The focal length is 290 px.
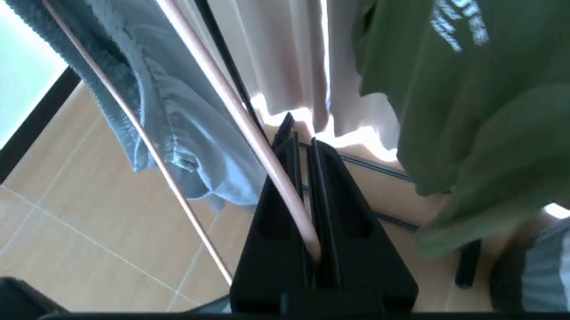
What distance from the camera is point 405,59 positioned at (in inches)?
20.33

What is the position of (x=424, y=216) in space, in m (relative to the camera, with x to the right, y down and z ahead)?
(0.474, 0.187, 0.958)

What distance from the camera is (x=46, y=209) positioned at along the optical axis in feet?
4.20

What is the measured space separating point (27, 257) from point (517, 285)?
5.731ft

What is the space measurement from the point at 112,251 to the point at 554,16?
1371mm

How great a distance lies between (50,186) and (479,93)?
1.63 m

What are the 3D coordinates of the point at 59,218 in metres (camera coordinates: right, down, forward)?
(-0.971, 0.253, 1.250)

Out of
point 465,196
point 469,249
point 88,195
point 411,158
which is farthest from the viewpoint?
point 88,195

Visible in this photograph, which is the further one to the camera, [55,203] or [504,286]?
[55,203]

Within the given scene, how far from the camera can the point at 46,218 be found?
4.145 ft

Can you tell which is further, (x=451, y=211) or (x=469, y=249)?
(x=469, y=249)

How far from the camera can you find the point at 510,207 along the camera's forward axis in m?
0.33

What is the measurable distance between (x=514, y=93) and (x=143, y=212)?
1.23 m

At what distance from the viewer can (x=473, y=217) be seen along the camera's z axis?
408 millimetres

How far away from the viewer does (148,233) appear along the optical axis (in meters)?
1.14

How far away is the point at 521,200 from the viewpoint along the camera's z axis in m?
0.31

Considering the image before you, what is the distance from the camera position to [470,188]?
37.4cm

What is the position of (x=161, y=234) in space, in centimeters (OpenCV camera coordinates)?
(-47.1, 29.0, 113.0)

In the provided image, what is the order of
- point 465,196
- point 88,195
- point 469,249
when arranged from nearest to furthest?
point 465,196
point 469,249
point 88,195

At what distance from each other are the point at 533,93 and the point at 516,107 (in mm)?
20

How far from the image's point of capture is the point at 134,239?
114.7cm

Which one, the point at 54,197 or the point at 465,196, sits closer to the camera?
the point at 465,196

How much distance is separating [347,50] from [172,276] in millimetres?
972
